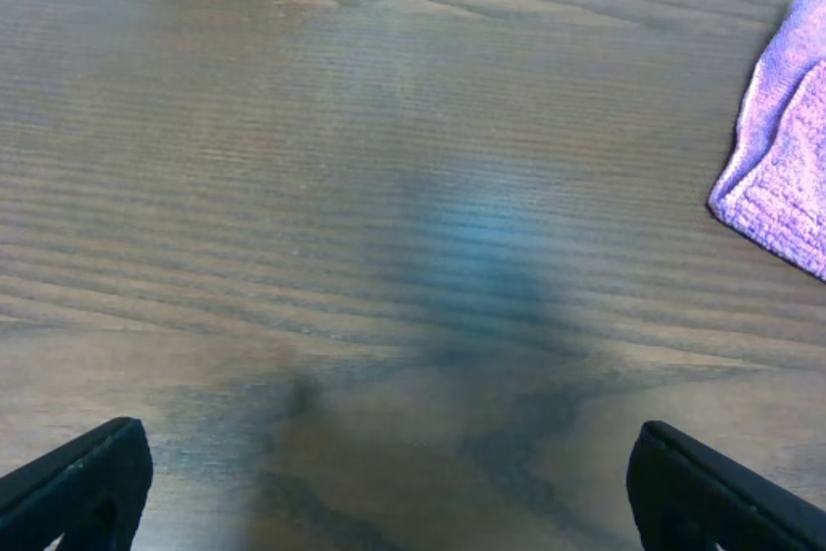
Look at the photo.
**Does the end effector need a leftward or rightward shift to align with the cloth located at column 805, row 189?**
Right.

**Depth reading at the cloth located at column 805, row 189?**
Roughly 224 mm.

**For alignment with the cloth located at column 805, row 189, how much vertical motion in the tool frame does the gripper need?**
Up by 2 mm.

